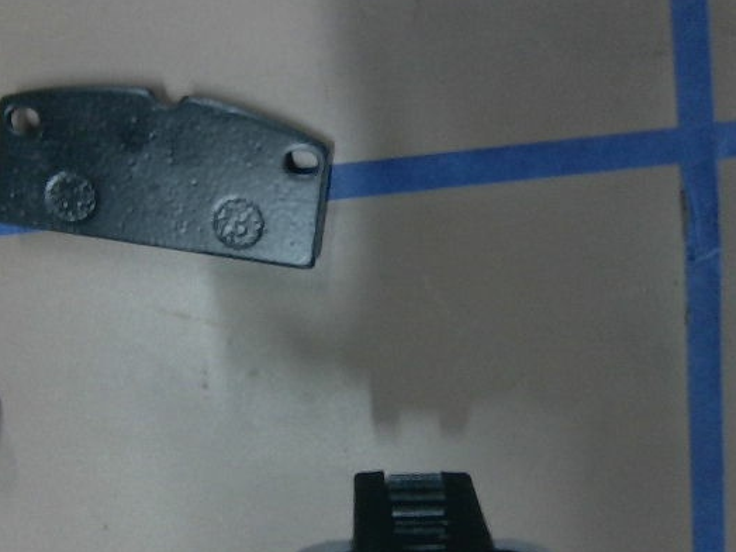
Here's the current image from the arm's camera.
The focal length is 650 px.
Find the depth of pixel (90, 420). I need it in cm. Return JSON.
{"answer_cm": 18.3}
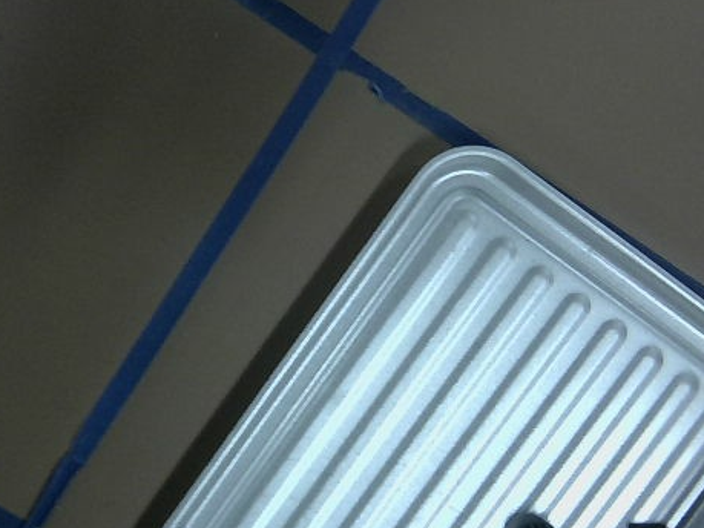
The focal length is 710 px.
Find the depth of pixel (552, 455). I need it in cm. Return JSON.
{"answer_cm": 30.0}
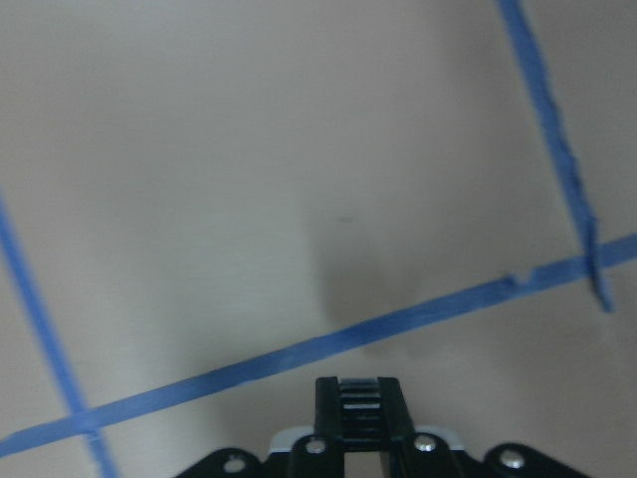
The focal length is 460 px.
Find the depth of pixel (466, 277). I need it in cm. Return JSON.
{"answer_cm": 21.8}
